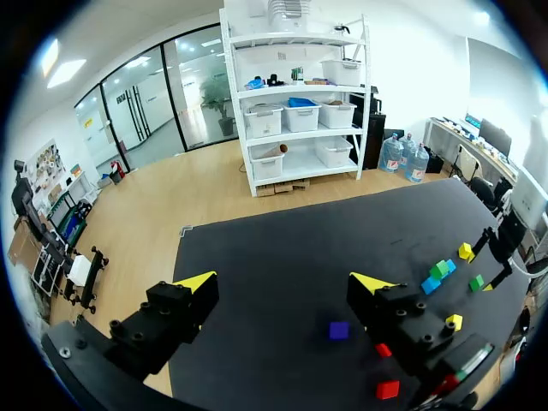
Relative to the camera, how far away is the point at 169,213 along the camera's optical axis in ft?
5.376

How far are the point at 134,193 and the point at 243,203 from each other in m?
1.909

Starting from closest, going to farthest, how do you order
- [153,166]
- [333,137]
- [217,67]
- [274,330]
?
[274,330]
[333,137]
[217,67]
[153,166]

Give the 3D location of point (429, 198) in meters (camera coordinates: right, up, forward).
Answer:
(0.519, 0.039, 0.479)

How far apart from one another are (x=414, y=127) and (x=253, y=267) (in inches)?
116.67

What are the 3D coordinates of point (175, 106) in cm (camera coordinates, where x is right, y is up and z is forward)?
(-177.5, 170.0, 224.0)

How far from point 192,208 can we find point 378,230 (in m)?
1.711

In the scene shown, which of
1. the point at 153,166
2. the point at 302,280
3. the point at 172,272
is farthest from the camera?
the point at 153,166

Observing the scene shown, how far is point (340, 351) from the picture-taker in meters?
0.221

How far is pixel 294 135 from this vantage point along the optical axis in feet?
4.556

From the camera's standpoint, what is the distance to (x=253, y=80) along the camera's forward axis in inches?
43.36

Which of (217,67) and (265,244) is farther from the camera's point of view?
(217,67)

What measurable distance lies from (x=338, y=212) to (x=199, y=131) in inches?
119.69

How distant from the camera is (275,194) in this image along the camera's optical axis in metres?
1.723

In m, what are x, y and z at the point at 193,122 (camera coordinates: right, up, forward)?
(-1.516, 1.468, 2.542)

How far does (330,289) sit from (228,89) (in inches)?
118.40

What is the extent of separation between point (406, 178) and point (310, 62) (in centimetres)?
170.1

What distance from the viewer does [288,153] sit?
192.0 cm

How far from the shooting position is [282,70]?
1373mm

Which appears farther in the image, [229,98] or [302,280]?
[229,98]

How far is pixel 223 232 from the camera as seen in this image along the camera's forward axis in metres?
0.441

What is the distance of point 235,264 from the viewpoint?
14.62 inches

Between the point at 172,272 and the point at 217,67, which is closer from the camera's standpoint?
the point at 172,272
